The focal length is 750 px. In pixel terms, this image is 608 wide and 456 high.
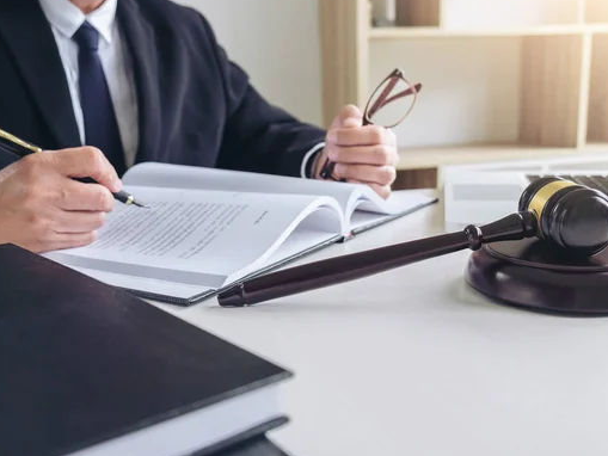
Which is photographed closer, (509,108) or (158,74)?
(158,74)

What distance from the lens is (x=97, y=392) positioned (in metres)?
0.33

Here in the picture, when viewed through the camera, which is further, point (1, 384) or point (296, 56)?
point (296, 56)

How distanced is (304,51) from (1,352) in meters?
1.82

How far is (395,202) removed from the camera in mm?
1061

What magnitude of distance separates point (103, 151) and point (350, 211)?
0.54 m

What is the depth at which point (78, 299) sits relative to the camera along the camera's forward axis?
0.47 metres

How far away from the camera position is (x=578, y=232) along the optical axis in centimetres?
60

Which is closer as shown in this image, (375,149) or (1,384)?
(1,384)

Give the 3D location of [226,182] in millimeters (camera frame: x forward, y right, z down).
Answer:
(1011, -104, -62)

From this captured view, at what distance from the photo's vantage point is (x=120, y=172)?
1269 mm

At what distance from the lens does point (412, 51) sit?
7.32ft

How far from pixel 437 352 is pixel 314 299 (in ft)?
0.52

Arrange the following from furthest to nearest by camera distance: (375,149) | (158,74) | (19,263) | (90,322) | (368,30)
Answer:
(368,30)
(158,74)
(375,149)
(19,263)
(90,322)

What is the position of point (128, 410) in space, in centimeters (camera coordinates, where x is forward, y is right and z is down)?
(31, -7, 8)

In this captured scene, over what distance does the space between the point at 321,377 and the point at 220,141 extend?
3.52 ft

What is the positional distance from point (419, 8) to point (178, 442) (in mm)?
1883

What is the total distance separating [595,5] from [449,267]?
1.79 metres

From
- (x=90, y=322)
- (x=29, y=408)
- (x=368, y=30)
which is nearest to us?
(x=29, y=408)

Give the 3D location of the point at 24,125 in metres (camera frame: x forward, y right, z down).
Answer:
(1.18, -0.44, -0.16)

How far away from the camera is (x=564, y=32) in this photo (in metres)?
2.04

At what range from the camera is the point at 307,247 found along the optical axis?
0.80 metres

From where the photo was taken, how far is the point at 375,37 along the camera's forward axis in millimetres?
1906
